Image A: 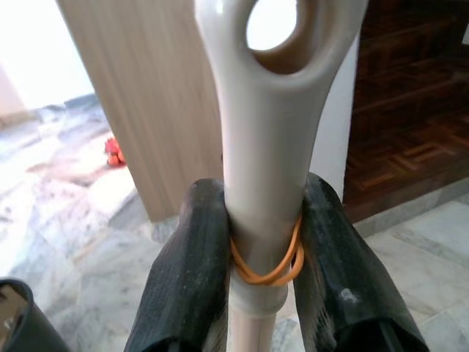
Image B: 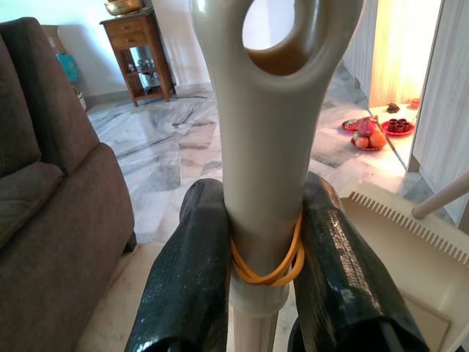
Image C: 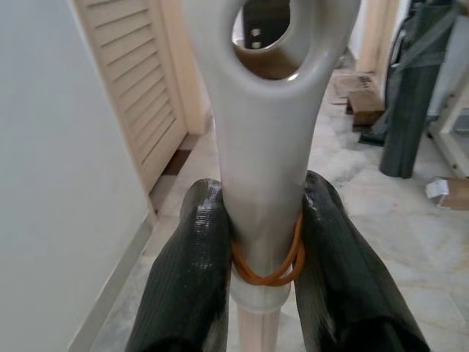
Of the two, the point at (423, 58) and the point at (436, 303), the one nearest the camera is the point at (436, 303).
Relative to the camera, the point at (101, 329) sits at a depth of 83.8 cm.
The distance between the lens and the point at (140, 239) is 102.8 cm.
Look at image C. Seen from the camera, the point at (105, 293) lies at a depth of 84.9 cm.
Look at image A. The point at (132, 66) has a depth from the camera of 91.8 cm.
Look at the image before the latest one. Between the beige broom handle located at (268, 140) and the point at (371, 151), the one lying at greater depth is the point at (371, 151).
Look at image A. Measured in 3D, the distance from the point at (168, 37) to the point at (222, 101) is 95.5 cm.
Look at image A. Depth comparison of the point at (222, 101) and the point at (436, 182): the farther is the point at (436, 182).
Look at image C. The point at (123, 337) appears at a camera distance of 82.1 cm.
